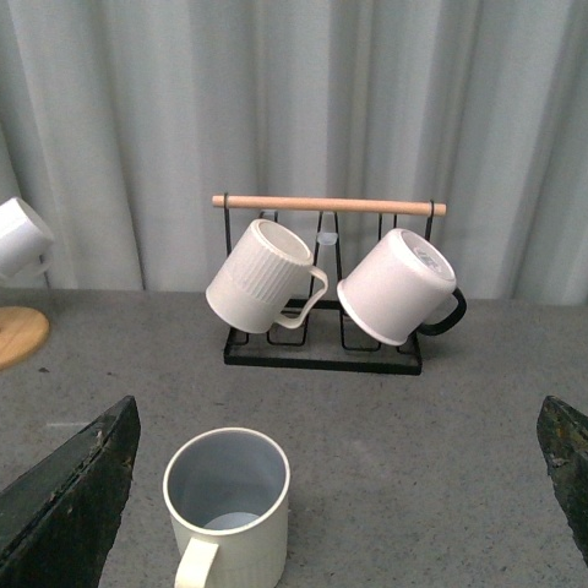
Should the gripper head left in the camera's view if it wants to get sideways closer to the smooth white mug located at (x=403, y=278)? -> no
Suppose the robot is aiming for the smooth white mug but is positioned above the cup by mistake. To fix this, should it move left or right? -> right
